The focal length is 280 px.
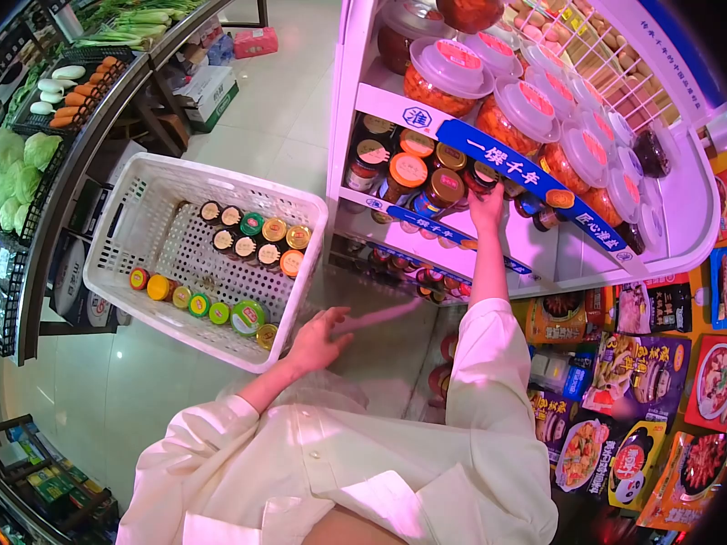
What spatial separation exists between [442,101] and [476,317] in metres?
0.293

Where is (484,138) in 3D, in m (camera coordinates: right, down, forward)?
(0.145, -0.158, 0.280)

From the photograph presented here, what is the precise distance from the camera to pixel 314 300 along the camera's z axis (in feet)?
4.222

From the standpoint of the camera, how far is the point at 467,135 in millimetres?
288

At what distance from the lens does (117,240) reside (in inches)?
20.88

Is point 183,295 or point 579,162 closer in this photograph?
point 579,162

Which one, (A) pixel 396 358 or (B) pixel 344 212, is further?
(A) pixel 396 358

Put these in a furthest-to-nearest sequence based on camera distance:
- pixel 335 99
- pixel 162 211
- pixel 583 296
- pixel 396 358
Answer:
pixel 396 358 > pixel 162 211 > pixel 583 296 > pixel 335 99

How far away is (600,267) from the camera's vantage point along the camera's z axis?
18.72 inches

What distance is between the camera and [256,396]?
1.062ft

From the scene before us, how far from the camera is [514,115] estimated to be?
0.241 meters

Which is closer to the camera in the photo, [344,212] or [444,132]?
[444,132]

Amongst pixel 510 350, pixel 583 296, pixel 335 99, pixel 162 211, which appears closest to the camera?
pixel 335 99

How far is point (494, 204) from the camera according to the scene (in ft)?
1.526

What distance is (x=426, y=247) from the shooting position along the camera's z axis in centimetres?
84.7

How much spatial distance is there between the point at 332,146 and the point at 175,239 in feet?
2.215

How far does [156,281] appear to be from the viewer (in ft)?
2.063

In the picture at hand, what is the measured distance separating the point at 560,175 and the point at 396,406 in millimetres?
1246

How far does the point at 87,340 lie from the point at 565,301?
2.306 metres

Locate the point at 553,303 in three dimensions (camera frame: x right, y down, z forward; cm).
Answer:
(56.5, 8.3, 68.3)

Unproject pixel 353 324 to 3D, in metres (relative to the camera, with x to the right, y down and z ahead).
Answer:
(-0.045, 0.235, 1.240)

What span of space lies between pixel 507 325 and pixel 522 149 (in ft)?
0.778

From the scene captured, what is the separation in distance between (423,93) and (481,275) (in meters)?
0.286
